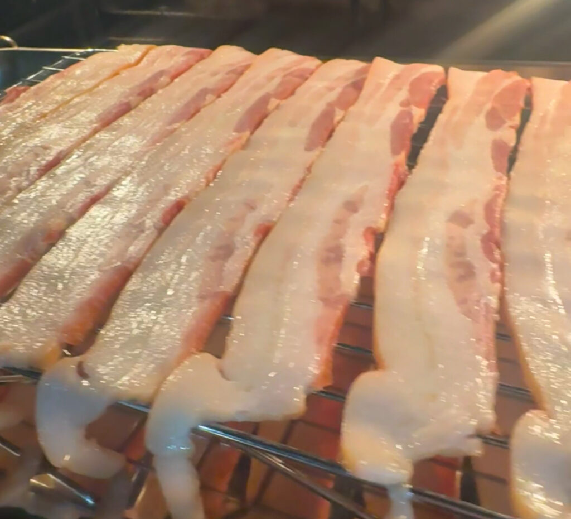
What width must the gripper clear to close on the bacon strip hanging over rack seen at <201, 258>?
about 3.3 cm
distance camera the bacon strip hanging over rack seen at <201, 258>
about 35.6 cm
